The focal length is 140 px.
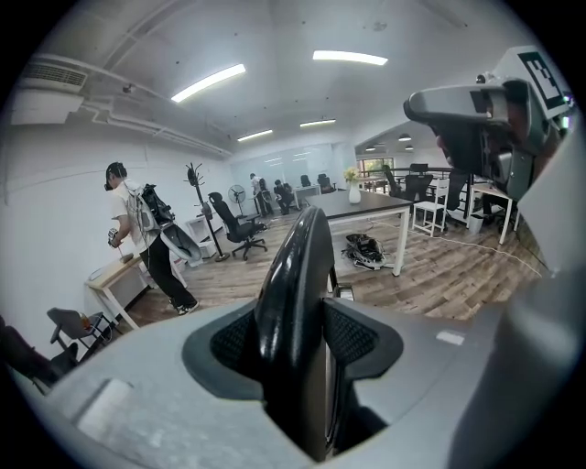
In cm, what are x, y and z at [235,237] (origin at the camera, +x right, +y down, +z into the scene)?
(-88.5, 11.2, 208.2)

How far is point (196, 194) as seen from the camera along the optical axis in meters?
3.445

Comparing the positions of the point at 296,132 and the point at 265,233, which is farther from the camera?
the point at 296,132

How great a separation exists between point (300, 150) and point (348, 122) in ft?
7.397

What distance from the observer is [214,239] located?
232.7 cm

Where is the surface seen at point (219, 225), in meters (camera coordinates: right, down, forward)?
(-2.507, -0.166, 4.440)

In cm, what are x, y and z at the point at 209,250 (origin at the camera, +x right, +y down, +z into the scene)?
(-167.2, 40.4, 253.4)

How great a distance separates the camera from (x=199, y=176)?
359.4cm

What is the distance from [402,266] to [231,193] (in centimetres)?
593.1

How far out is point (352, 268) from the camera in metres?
1.498

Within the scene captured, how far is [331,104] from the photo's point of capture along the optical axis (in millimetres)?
3940

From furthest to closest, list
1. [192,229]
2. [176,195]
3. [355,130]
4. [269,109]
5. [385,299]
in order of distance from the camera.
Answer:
[355,130] > [269,109] > [192,229] > [176,195] > [385,299]

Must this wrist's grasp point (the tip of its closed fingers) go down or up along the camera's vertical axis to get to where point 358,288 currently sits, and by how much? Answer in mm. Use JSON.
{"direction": "down", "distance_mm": 512}

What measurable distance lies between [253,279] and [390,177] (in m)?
3.568

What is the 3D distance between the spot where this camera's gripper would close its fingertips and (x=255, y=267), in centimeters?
200.2

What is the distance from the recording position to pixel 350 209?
1.046 meters

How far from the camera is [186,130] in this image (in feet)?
8.984

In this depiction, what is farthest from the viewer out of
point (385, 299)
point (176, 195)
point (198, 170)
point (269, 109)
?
point (269, 109)

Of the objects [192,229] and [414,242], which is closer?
[414,242]

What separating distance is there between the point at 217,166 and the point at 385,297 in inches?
237.08

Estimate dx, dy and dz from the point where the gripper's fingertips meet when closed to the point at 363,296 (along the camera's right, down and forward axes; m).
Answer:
(0.651, 0.550, 1.000)

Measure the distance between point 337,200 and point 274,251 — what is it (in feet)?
4.494

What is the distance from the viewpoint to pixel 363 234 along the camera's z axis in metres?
1.905

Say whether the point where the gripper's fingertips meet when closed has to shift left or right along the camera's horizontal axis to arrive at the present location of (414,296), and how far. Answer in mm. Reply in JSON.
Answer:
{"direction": "right", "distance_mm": 1075}

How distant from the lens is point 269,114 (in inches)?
161.20

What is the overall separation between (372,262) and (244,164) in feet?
18.752

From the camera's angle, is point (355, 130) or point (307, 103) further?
point (355, 130)
